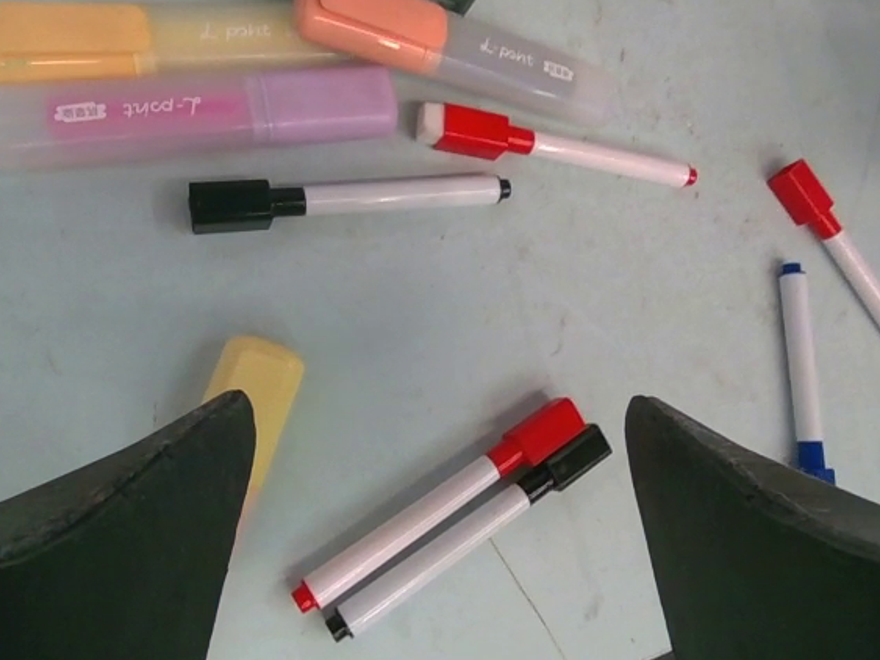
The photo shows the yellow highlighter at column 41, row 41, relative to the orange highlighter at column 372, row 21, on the left.
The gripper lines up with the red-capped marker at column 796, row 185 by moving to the right.
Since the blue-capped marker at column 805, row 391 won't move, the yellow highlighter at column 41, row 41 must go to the right in the image to meet it.
